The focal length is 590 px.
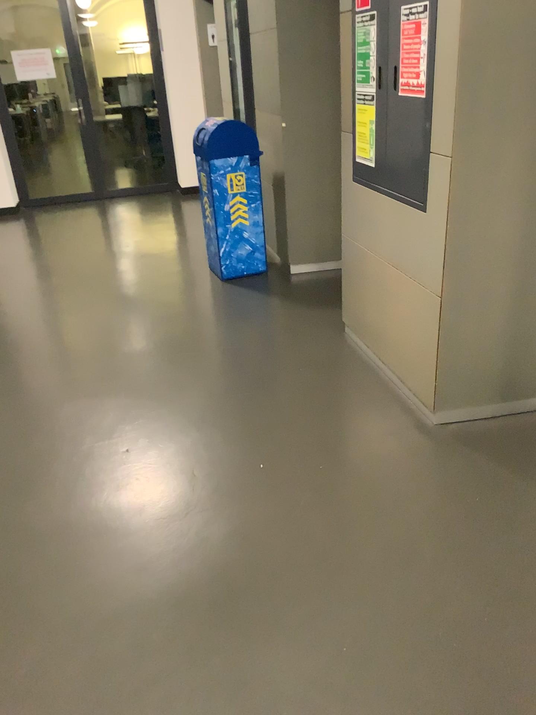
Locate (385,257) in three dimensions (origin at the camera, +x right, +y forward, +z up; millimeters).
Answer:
(530, 2650, 415)

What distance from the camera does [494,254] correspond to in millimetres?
2170

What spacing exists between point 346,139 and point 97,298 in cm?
208

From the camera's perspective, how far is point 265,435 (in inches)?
98.9

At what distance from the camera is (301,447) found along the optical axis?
2422 millimetres

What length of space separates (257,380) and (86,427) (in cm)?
84

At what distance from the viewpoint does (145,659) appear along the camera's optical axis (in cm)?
160

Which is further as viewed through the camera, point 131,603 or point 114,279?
point 114,279

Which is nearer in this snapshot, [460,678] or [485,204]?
[460,678]

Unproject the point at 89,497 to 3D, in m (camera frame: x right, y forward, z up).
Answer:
(-0.66, 2.21, -0.55)

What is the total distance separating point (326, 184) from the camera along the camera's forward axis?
159 inches

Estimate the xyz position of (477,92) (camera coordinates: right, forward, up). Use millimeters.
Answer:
(689, 1937, 842)

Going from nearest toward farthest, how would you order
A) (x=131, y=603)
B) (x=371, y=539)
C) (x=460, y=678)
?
(x=460, y=678) → (x=131, y=603) → (x=371, y=539)

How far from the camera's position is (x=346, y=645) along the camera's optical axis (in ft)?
5.22

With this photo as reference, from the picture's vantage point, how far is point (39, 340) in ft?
11.7

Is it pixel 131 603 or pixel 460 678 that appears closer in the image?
pixel 460 678

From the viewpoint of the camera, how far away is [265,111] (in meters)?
4.07

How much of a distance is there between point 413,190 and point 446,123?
1.24ft

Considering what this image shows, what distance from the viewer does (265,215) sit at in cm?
457

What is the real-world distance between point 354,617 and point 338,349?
1.71 m

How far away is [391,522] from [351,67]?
197 centimetres

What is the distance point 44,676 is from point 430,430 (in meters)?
1.64

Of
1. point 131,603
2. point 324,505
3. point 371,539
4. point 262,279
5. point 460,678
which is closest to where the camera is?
point 460,678
